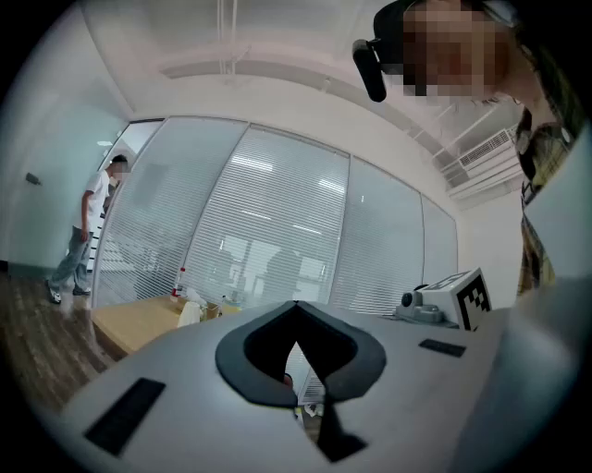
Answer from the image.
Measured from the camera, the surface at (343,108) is 1455 mm away.
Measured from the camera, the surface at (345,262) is 1019 mm away.
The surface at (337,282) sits 977 mm from the camera.
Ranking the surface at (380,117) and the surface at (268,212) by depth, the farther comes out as the surface at (380,117).
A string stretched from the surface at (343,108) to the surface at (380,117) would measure 713 mm.
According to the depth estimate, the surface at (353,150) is 1286 mm from the camera.
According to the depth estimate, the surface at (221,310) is 680 mm from the camera.
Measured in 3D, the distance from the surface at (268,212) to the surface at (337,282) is 727 mm.
